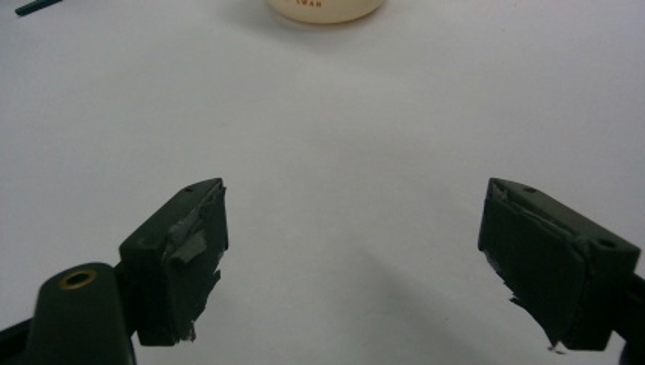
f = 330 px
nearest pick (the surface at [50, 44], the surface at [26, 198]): The surface at [26, 198]
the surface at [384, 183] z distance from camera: 16.3 centimetres
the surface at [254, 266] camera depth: 14.2 centimetres
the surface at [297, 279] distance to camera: 13.8 centimetres
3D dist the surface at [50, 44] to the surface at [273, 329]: 26.6 centimetres
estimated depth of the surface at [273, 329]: 12.7 centimetres
